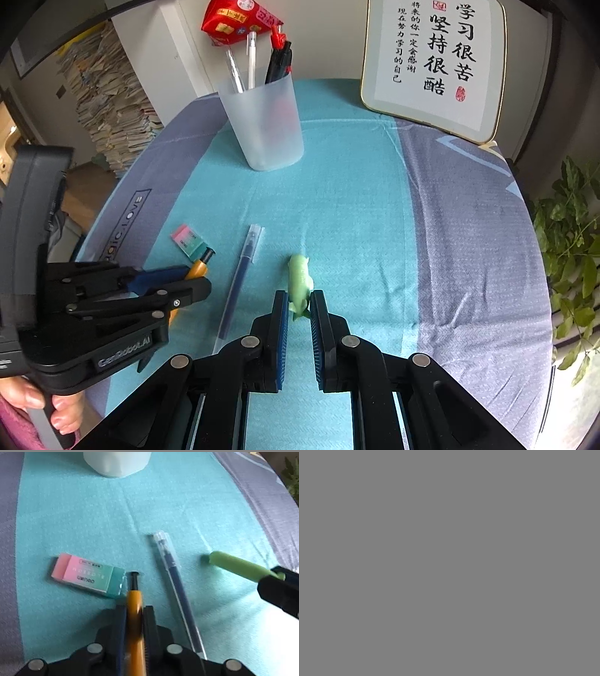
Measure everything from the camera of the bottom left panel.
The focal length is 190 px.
How wide is the pink-green eraser at (x=87, y=574) where the fingers would close on it? (in m) Just the number.
=> 0.019
How far away does the green pen at (x=239, y=565) sit from the point where this was shot? (in m) Just the number.
=> 0.127
distance camera the orange pen at (x=135, y=641)
(in m) Just the number.
=> 0.111
